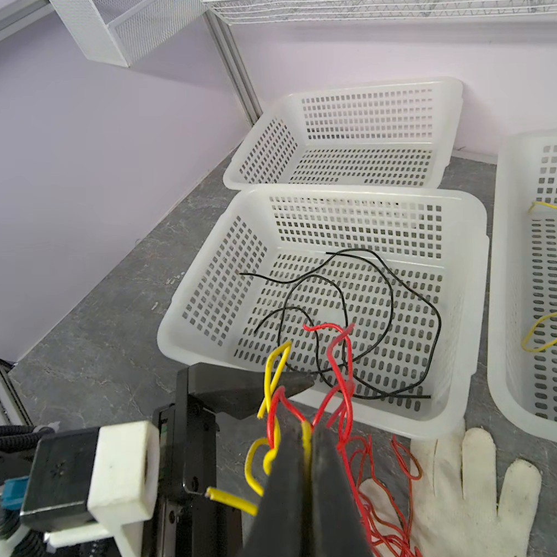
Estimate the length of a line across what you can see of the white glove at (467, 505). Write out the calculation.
Real span ≈ 10.5 cm
Endpoints: (414, 505), (537, 505)
Span in pixels = 537 − 414 = 123 px
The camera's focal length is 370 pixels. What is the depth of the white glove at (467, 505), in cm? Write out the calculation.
Depth = focal length × real span ÷ span in pixels = 370 × 10.5 ÷ 123 = 31.6 cm
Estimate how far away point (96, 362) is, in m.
0.588
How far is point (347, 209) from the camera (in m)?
0.509
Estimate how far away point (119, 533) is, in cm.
16.3
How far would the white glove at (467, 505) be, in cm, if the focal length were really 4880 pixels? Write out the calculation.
Depth = focal length × real span ÷ span in pixels = 4880 × 10.5 ÷ 123 = 416.6 cm
